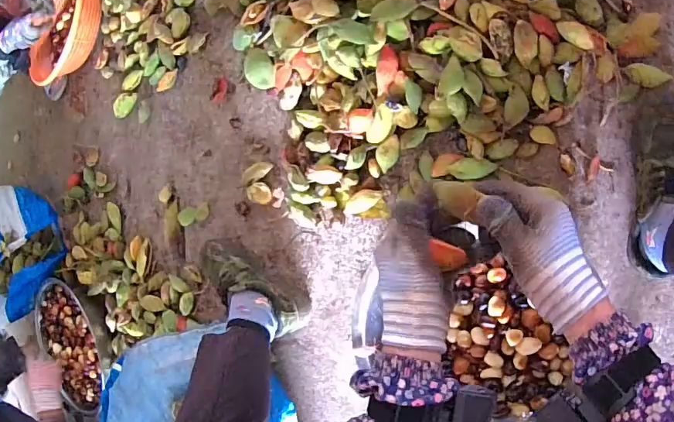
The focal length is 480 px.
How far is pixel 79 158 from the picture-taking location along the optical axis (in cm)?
111.7

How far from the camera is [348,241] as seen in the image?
2.460 ft

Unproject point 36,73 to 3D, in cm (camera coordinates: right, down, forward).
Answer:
(-83.8, -38.8, 107.2)

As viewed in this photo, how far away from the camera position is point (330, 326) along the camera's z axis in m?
0.782

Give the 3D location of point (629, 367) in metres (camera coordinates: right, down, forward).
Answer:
(0.220, 0.117, 0.298)

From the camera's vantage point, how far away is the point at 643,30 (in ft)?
1.707

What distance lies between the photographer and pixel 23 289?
112.7 centimetres

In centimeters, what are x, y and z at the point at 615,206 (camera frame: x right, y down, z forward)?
(37.2, -1.3, 56.4)

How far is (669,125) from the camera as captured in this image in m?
0.486

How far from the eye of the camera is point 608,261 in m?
0.573

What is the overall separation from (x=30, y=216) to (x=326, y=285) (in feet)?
2.929

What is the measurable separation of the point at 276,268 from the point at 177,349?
0.242 m

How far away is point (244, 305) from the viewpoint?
0.757 metres

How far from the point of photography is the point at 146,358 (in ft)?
2.569

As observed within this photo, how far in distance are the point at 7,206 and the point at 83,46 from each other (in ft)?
1.598
